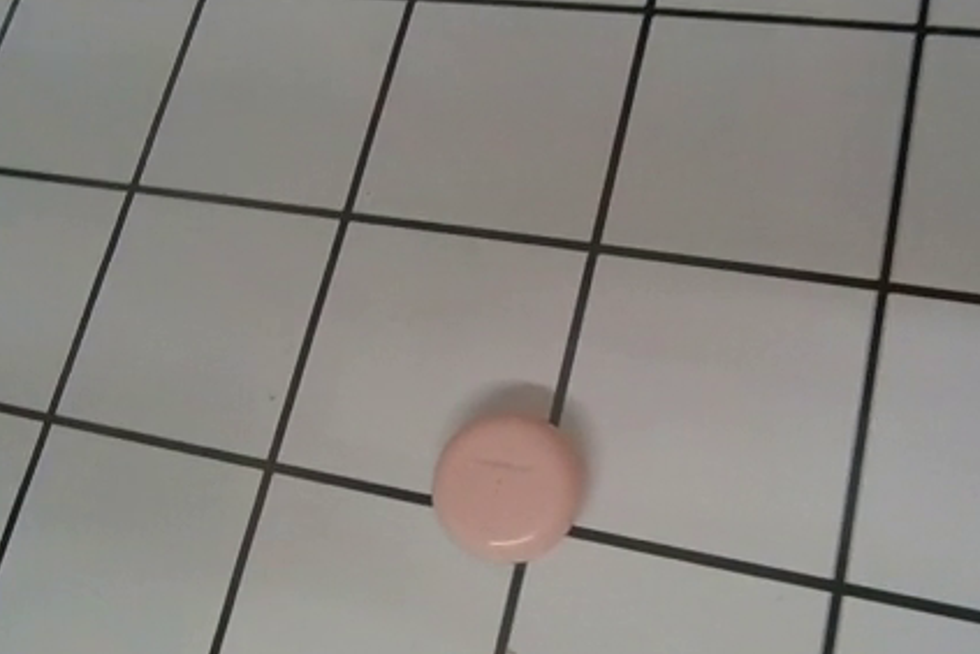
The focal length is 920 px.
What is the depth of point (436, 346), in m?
0.331
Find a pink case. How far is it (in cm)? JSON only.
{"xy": [503, 488], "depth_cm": 29.2}
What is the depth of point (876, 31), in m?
0.330
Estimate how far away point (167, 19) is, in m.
0.402
